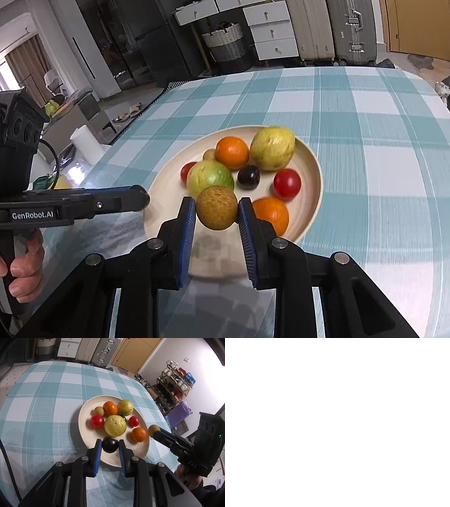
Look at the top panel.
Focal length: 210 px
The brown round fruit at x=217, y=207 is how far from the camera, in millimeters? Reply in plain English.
In camera coordinates, the brown round fruit at x=217, y=207 has a depth of 122 mm.
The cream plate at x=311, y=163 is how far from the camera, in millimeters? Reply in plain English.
In camera coordinates, the cream plate at x=311, y=163 has a depth of 215 mm.
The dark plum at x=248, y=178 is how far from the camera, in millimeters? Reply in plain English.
In camera coordinates, the dark plum at x=248, y=178 has a depth of 233 mm.
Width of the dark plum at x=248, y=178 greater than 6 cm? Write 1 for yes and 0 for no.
0
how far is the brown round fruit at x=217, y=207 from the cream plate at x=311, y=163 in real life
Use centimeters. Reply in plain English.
A straight line from the cream plate at x=311, y=163 to the brown round fruit at x=217, y=207 would be 14.2 cm long.
